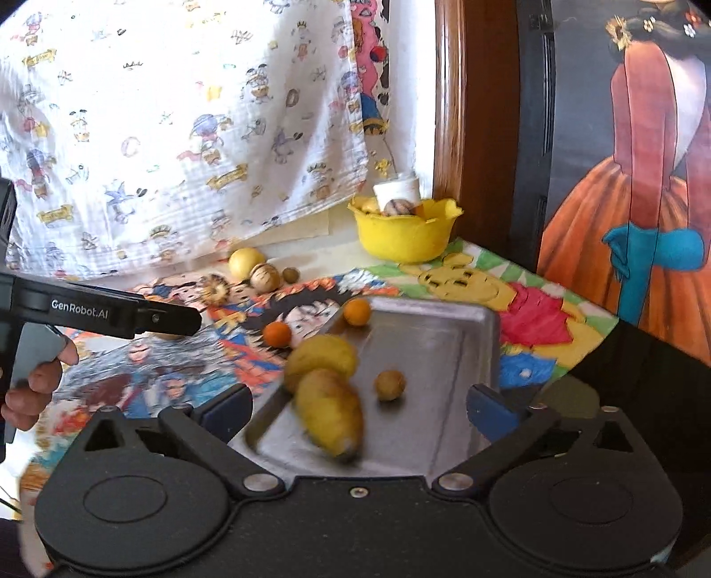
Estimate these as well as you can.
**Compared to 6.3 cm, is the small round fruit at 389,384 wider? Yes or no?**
no

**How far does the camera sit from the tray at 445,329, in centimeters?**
Looks like 40 cm.

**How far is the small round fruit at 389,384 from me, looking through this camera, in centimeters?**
I'd estimate 30 cm.

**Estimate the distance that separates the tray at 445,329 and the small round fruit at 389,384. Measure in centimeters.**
Roughly 14 cm.

